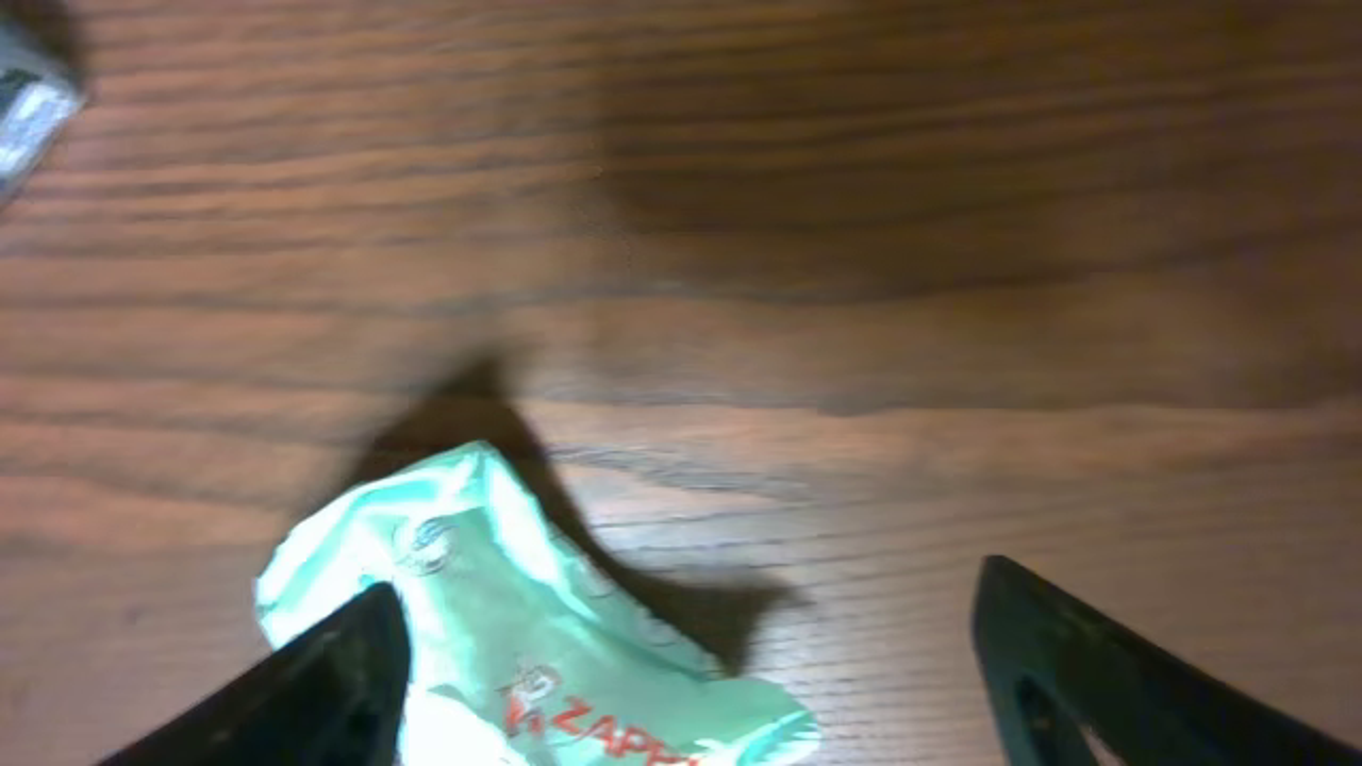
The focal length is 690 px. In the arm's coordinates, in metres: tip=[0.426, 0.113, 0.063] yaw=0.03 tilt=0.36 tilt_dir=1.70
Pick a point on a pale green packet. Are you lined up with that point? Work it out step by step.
Pale green packet: at (560, 681)
Spot straight below the gripper: (687, 506)
Offset right in the picture: about -0.025 m
Offset up in the picture: about -0.030 m
Picture right, in the arm's axes = (cos(yaw), sin(yaw)) = (cos(0.03), sin(0.03)) = (1.000, 0.030)
Picture up, in the arm's axes = (-sin(yaw), cos(yaw)) = (-0.030, 1.000)
Move = offset right * picture right + offset up * picture up = -0.025 * (1.000, 0.030) + (-0.030) * (-0.030, 1.000) = (-0.024, -0.031) m
New position = tip + move = (0.426, 0.113) + (-0.024, -0.031) = (0.402, 0.082) m
Length of the move = sqrt((-0.024)^2 + (-0.031)^2) = 0.039 m
Lined up (within 0.02 m)? 0.039 >= 0.02, so no
